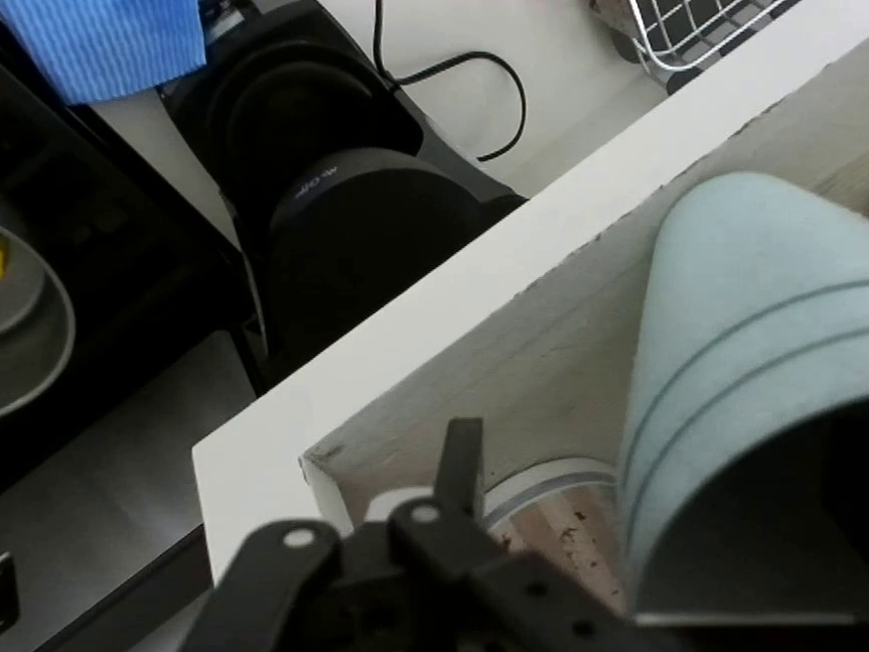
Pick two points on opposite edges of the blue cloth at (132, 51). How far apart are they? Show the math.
Real size ≈ 12.8 cm
Opposite edges: (28, 51), (204, 51)
Size in the image = 204 − 28 = 176 px
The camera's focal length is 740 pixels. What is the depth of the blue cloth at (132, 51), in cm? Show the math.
Depth = focal length × real size ÷ size in the image = 740 × 12.8 ÷ 176 = 53.8 cm
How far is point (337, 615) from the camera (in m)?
0.111
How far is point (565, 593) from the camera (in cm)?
9.2
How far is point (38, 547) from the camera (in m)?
0.612
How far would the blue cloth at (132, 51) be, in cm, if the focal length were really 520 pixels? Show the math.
Depth = focal length × real size ÷ size in the image = 520 × 12.8 ÷ 176 = 37.8 cm
